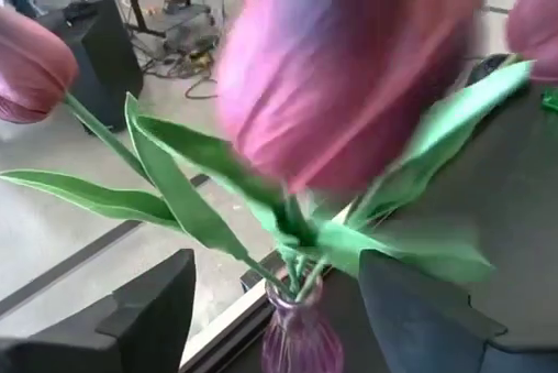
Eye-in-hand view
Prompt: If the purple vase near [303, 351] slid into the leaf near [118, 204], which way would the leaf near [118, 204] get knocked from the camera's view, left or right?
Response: Left

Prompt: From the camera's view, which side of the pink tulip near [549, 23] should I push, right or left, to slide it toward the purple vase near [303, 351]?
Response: Right

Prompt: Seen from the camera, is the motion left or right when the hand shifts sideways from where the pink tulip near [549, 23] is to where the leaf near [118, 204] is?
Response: Left

